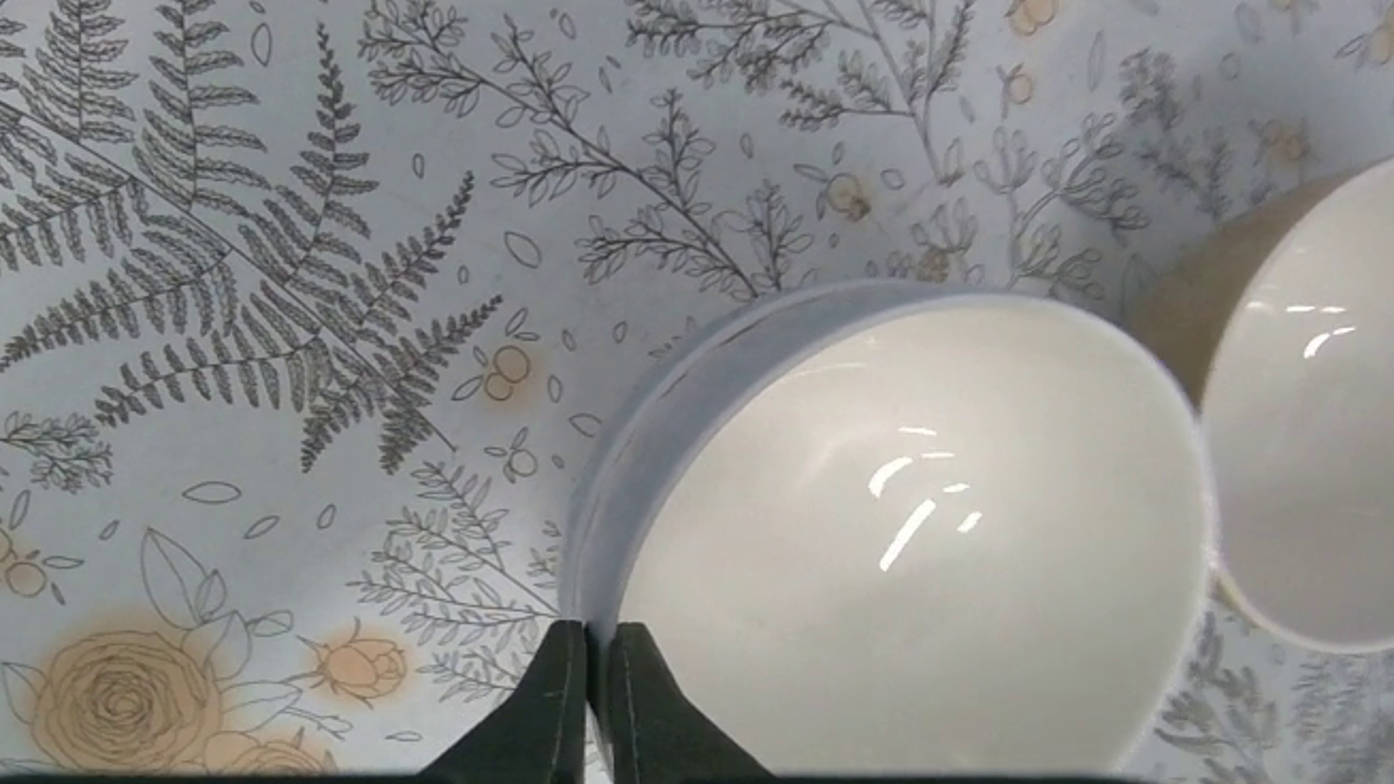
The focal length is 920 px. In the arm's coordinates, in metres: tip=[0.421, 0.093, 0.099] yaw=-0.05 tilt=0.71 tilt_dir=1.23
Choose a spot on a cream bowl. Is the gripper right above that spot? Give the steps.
Cream bowl: at (1375, 399)
Spot straight below the gripper: (530, 522)
Gap right in the picture ≈ 0.225 m
Gap up in the picture ≈ 0.030 m
Picture right, in the arm's axes = (cos(yaw), sin(yaw)) = (cos(-0.05), sin(-0.05)) = (0.999, -0.050)
Picture up, in the arm's axes = (-sin(yaw), cos(yaw)) = (0.050, 0.999)
Move = gap right × picture right + gap up × picture up = 0.225 × (0.999, -0.050) + 0.030 × (0.050, 0.999) = (0.226, 0.019) m
Goal = tip + move = (0.421, 0.093) + (0.226, 0.019) = (0.647, 0.112) m
Distance to move = √(0.226² + 0.019²) = 0.227 m
Lined up (within 0.02 m)? 0.227 ≥ 0.02, so no
